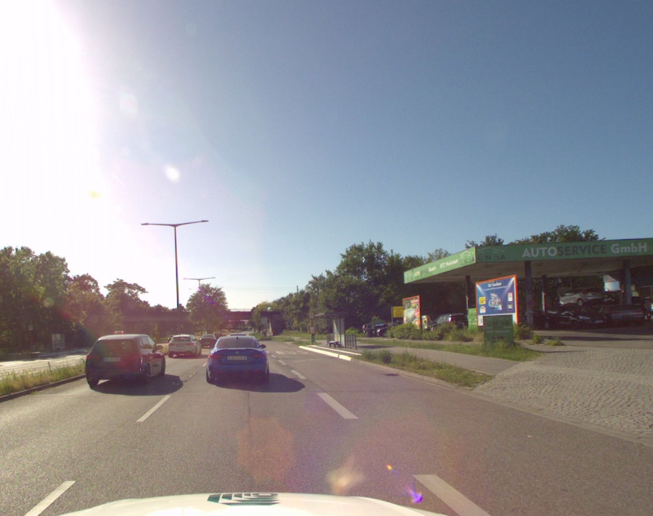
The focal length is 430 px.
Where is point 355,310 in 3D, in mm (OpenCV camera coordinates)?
(3524, 7254, 61242)

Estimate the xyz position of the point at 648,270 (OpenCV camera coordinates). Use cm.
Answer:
(2589, 158, 4227)

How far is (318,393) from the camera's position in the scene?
10.3 metres

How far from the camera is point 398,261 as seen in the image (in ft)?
205

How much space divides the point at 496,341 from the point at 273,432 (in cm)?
1597

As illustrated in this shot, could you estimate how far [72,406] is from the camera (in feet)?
26.1

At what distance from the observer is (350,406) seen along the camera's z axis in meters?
8.60

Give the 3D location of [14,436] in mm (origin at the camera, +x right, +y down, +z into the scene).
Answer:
(-4721, 2615, 5423)

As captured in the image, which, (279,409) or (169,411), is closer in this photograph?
(169,411)

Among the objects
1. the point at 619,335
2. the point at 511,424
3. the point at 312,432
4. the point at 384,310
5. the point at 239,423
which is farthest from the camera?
the point at 384,310

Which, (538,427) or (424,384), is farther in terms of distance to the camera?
(424,384)

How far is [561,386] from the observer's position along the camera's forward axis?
10.7 metres

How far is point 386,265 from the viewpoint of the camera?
2637 inches

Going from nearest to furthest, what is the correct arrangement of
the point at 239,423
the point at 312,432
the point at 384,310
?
the point at 312,432, the point at 239,423, the point at 384,310

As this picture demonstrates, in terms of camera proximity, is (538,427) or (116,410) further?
(116,410)

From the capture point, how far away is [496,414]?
815cm

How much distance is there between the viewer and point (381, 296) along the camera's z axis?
200 feet

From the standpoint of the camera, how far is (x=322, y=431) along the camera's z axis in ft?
21.0

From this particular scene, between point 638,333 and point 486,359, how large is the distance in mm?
12367

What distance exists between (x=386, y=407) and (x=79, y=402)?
6.71 metres

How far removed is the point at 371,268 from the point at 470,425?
5704 cm

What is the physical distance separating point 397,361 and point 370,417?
34.0 ft

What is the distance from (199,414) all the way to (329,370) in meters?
9.03
